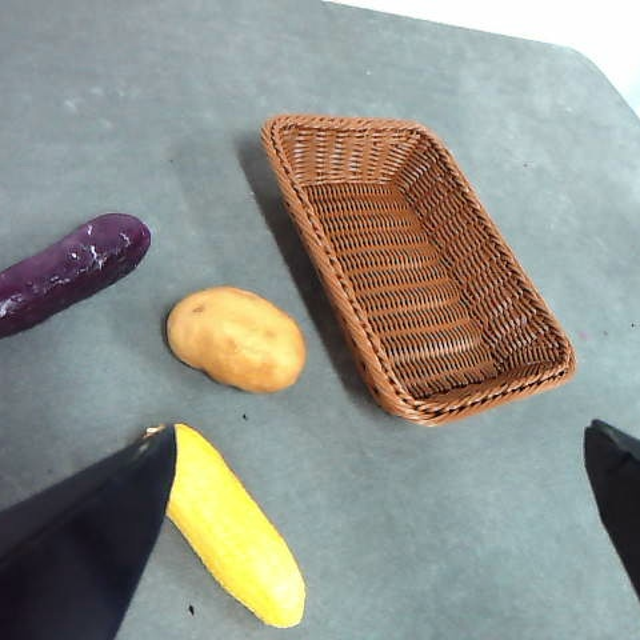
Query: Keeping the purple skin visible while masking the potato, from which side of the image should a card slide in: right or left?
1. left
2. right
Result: 2.
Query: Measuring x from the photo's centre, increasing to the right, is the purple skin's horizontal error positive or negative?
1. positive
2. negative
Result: 2.
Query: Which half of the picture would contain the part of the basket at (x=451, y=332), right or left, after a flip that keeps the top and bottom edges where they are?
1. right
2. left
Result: 2.
